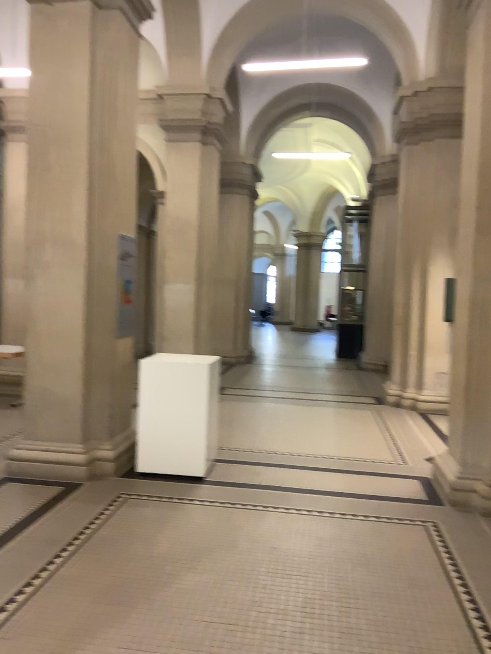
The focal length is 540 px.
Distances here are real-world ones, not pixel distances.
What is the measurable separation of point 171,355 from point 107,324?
0.62 metres

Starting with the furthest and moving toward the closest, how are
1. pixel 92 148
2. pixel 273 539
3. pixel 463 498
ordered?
pixel 92 148
pixel 463 498
pixel 273 539

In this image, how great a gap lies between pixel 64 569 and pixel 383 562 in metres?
1.84

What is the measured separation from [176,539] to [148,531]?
0.22 metres

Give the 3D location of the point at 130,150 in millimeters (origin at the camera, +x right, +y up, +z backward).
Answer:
(-1009, 1497, -4816)

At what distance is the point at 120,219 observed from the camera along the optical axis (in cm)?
478

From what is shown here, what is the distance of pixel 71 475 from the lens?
4.46m

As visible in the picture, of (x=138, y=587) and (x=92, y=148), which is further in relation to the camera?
(x=92, y=148)

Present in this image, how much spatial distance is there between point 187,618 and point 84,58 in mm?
4147

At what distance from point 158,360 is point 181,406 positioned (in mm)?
440

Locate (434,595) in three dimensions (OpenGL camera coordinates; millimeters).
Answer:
(1013, -1468, -2900)

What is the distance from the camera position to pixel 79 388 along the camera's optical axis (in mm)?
4582

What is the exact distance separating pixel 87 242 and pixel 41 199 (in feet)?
1.77

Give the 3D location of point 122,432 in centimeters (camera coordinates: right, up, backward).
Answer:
(-110, -101, -492)

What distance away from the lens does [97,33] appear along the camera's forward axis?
14.7ft

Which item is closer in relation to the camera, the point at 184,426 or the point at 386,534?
the point at 386,534

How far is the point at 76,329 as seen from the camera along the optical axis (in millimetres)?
4566

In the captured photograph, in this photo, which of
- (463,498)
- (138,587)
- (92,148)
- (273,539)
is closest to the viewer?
(138,587)

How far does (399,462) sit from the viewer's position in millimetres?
4973

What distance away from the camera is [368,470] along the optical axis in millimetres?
4816

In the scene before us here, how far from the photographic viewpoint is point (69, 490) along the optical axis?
4211 millimetres

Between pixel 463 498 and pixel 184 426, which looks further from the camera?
pixel 184 426

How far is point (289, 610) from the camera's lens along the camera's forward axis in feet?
8.84
